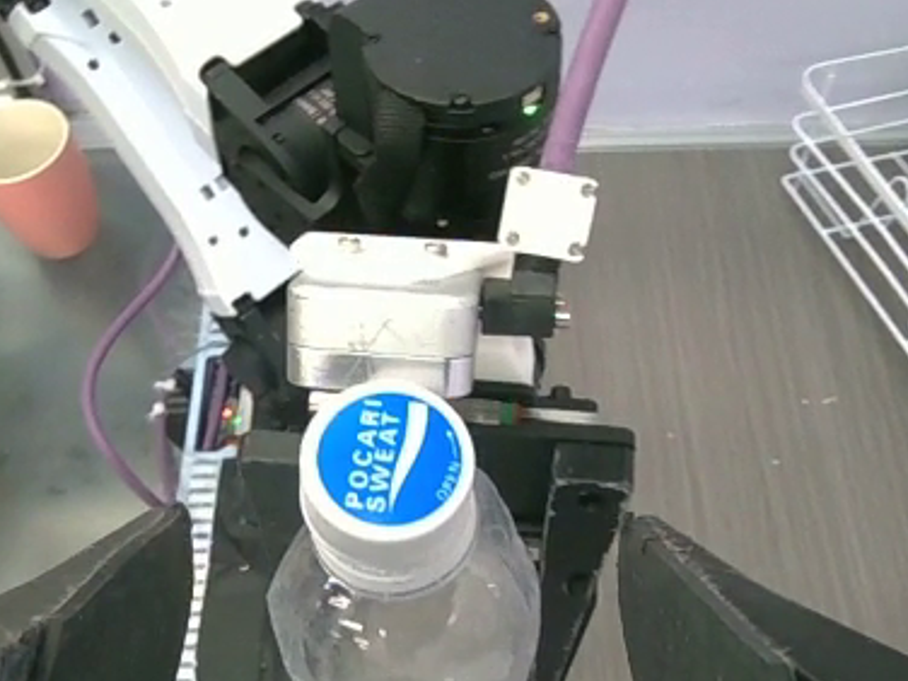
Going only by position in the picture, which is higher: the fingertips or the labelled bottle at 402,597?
The fingertips.

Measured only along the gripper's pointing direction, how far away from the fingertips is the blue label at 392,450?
Approximately 1.4 cm.

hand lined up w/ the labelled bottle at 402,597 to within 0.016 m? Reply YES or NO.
NO.

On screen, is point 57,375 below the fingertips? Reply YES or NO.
NO.

